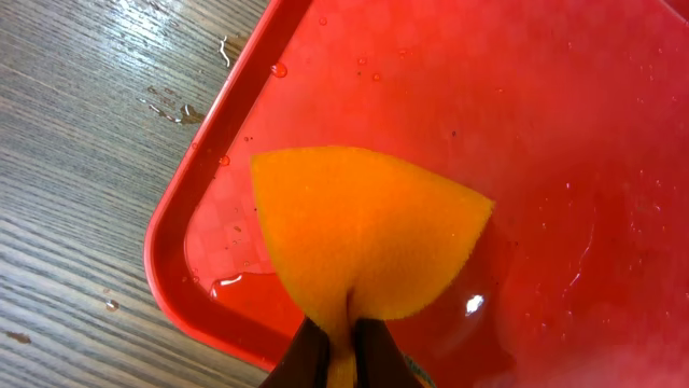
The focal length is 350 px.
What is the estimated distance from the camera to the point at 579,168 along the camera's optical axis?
20.9 centimetres

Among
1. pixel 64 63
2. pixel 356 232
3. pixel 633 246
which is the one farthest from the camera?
pixel 633 246

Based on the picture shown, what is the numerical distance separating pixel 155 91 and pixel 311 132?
0.078 meters

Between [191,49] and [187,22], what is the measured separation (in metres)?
0.013

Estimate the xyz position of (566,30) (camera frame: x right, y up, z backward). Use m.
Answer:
(0.126, 0.093, -0.196)

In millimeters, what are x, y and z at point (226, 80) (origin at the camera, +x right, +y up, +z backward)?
(-55, 53, -160)

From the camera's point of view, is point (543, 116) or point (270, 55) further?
point (543, 116)

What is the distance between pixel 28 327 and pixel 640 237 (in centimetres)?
35.3

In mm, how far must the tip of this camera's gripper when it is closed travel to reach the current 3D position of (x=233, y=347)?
108

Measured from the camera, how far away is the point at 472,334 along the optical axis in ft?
0.697

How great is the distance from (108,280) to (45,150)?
2.74 inches

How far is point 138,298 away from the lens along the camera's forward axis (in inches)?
7.09

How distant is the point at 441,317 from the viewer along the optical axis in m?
0.208

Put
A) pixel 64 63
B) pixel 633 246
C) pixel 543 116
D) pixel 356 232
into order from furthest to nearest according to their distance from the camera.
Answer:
pixel 633 246
pixel 543 116
pixel 64 63
pixel 356 232

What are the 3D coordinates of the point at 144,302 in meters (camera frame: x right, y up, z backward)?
(-0.105, -0.056, -0.181)

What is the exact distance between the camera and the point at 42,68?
0.160m

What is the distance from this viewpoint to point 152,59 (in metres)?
0.167

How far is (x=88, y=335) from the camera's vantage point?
0.178m

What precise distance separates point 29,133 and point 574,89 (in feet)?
0.940

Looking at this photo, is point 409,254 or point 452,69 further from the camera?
point 452,69

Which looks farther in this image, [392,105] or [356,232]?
[392,105]

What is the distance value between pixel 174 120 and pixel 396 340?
0.171 meters

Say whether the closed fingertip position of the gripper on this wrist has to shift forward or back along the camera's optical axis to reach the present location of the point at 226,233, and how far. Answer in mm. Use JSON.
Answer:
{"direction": "forward", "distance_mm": 86}

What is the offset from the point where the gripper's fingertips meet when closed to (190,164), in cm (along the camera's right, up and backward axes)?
(-7.1, 4.8, -6.6)

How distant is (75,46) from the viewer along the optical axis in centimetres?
16.1

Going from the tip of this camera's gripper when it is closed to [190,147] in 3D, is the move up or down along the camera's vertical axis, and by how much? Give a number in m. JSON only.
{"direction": "up", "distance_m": 0.056}

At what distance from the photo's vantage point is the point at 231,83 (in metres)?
0.161
